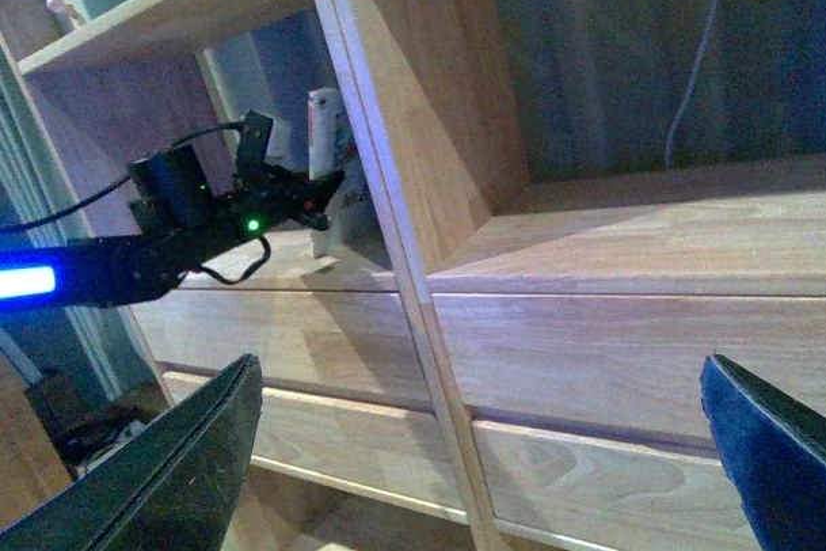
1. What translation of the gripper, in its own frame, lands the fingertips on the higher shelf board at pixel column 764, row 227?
right by 25.8 cm, down by 13.0 cm, forward by 31.1 cm
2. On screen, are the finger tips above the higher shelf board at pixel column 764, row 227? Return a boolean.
false
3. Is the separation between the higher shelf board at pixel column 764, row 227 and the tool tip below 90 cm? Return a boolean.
true
